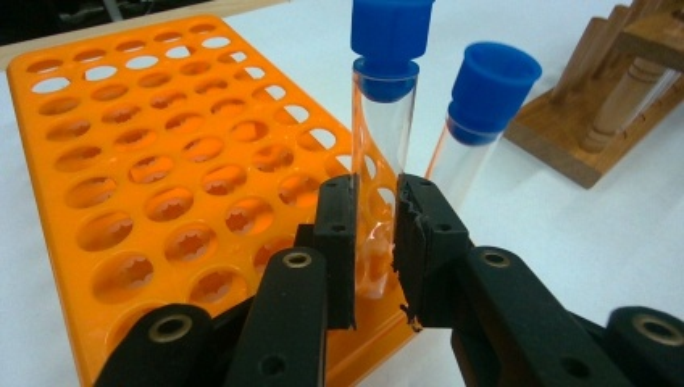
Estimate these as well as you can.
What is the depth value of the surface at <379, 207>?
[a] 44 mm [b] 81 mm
[b] 81 mm
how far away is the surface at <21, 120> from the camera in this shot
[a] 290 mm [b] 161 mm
[b] 161 mm
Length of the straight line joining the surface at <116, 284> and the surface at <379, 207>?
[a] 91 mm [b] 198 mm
[a] 91 mm
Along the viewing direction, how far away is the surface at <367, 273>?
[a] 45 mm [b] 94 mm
[b] 94 mm
